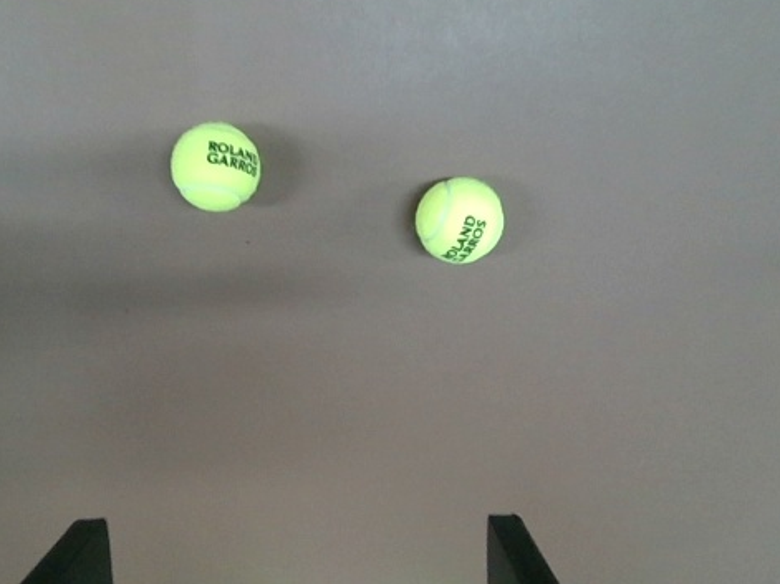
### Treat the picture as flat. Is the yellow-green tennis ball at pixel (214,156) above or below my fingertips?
above

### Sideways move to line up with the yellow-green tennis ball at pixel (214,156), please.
79 mm to the left

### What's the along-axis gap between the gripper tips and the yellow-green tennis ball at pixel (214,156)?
325 mm

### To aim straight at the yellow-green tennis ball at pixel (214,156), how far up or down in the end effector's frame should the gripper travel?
126 mm up

